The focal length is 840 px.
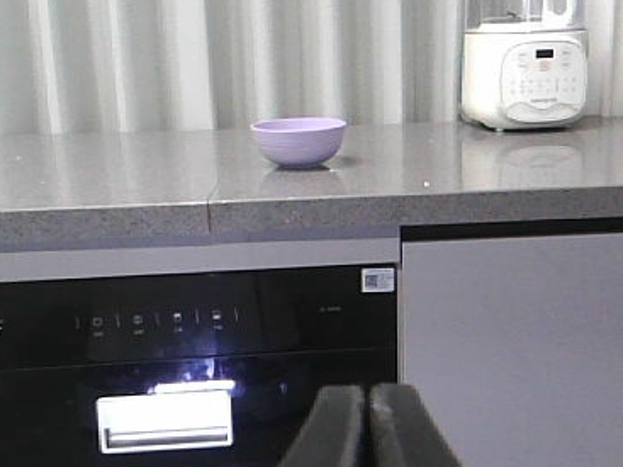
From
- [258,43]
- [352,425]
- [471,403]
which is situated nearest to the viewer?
[352,425]

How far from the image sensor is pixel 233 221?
98.4cm

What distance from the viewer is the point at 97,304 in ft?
3.36

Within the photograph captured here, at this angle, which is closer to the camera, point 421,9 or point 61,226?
point 61,226

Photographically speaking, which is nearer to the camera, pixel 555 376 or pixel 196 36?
pixel 555 376

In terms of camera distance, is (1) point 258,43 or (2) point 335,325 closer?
(2) point 335,325

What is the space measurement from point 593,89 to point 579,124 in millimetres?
145

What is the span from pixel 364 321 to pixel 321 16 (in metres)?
0.72

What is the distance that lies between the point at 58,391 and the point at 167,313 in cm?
16.6

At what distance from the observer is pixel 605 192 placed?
0.98 metres

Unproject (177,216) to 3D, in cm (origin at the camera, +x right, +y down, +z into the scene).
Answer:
(-15.4, -2.0, 98.2)

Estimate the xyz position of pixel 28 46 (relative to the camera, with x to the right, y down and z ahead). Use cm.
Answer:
(-52.2, -34.6, 161.1)

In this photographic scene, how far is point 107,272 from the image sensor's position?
3.317 ft

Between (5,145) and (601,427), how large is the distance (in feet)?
3.46

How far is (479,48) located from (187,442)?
79.6 cm

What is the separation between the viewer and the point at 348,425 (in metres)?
0.10

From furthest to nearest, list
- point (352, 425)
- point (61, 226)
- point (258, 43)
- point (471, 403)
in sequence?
point (258, 43), point (471, 403), point (61, 226), point (352, 425)

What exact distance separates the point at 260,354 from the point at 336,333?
0.319ft

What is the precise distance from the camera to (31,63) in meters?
1.62

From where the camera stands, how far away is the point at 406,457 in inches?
3.68

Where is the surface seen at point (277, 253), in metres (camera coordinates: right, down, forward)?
(-0.040, 0.024, 1.007)

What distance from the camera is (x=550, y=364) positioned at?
3.423 ft

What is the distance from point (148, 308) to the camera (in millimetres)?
1025
